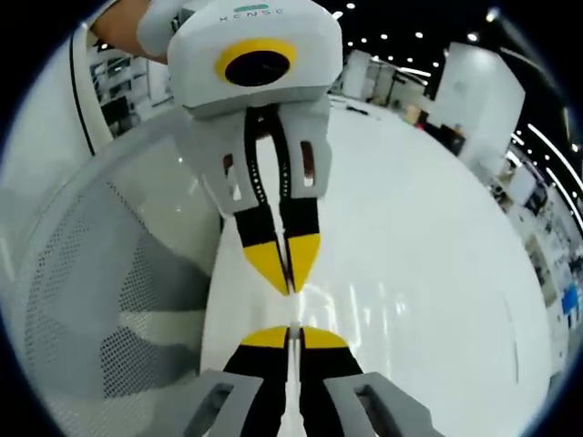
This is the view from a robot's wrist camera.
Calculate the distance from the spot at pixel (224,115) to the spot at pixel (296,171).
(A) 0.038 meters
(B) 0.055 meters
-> (B)
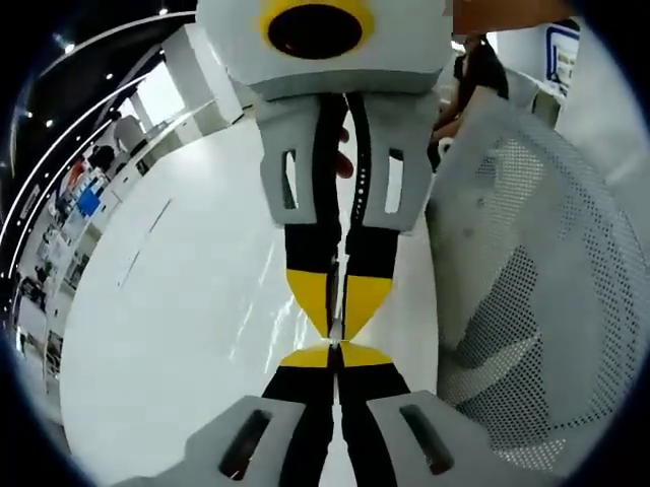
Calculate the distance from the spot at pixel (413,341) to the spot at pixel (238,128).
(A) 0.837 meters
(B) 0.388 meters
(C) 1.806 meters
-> (A)
